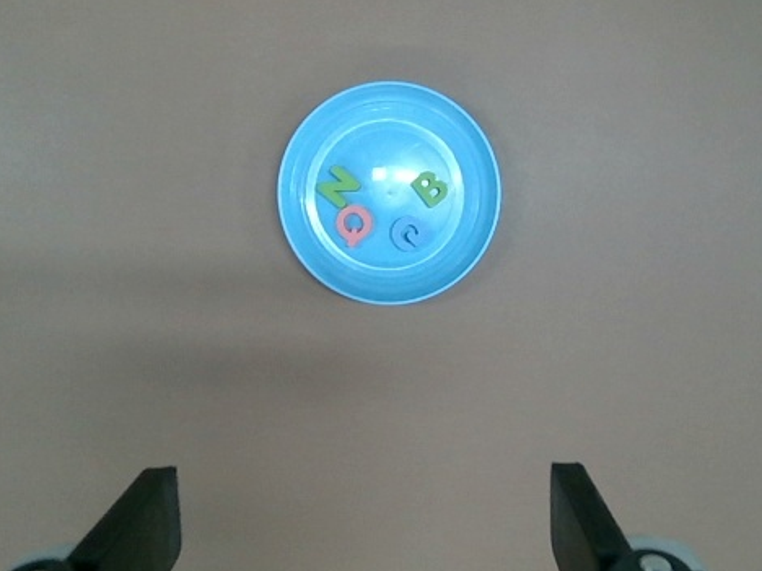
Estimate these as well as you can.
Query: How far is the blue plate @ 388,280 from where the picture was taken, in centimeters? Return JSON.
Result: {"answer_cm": 57.2}
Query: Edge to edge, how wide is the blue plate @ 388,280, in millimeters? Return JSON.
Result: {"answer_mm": 198}
